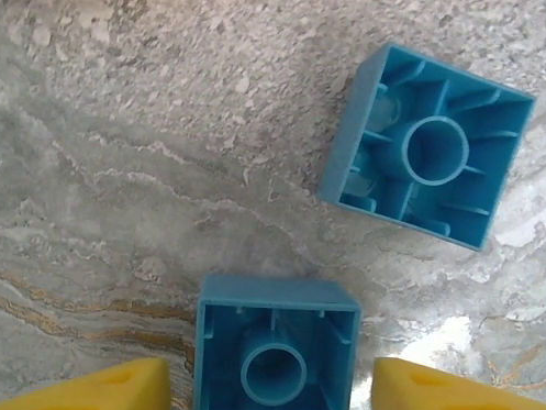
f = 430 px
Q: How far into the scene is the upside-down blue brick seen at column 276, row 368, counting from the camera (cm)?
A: 9.2 cm.
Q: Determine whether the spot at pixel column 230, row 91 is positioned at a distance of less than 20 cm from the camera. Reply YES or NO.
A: YES.
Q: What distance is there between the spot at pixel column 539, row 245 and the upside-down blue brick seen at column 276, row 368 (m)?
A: 0.075 m.
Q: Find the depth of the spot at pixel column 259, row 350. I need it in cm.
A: 8.3 cm.
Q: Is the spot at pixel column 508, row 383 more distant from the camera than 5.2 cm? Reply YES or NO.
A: YES.
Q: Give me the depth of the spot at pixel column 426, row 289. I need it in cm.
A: 11.0 cm.
